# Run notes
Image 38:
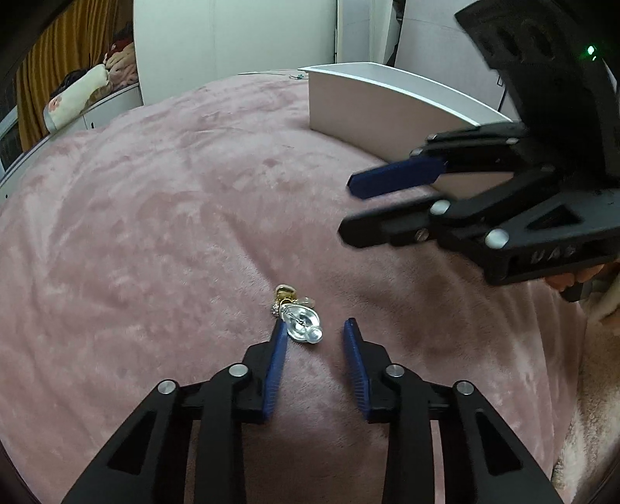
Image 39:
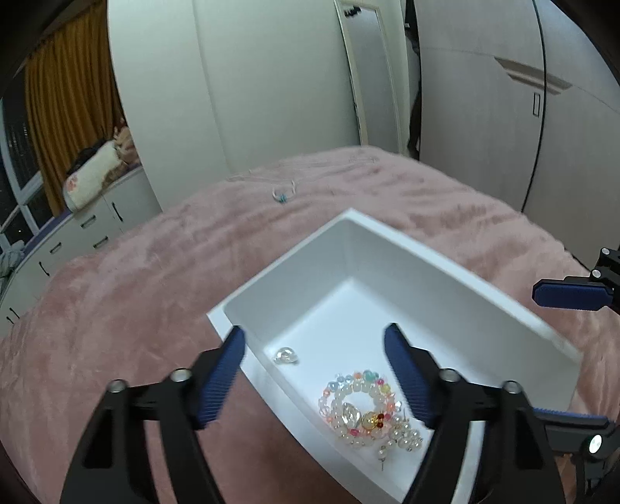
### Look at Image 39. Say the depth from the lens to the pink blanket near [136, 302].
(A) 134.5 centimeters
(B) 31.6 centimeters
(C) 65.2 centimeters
B

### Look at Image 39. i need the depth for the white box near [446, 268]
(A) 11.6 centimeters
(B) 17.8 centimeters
B

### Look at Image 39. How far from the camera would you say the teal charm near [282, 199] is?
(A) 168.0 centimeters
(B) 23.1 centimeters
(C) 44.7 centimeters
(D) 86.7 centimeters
C

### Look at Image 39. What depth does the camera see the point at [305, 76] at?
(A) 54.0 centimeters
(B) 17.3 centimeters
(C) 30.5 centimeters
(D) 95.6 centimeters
D

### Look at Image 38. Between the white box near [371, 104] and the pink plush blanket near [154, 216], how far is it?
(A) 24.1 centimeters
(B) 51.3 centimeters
A

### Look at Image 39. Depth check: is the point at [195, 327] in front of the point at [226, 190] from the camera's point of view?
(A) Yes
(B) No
A

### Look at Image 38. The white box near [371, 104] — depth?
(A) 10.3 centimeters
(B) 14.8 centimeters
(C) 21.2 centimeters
C

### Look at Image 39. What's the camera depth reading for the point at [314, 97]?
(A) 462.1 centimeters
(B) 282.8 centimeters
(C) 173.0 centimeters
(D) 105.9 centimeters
D

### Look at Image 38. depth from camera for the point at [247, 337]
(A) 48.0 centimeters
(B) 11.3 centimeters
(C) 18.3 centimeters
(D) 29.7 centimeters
B

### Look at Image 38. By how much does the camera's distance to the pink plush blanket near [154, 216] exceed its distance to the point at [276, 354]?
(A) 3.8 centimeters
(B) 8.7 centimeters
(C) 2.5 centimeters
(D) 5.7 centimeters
D

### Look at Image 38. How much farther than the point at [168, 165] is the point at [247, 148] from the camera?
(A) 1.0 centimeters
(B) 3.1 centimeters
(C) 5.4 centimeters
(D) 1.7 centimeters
B

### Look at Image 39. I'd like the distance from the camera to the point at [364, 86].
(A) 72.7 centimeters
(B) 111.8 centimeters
B

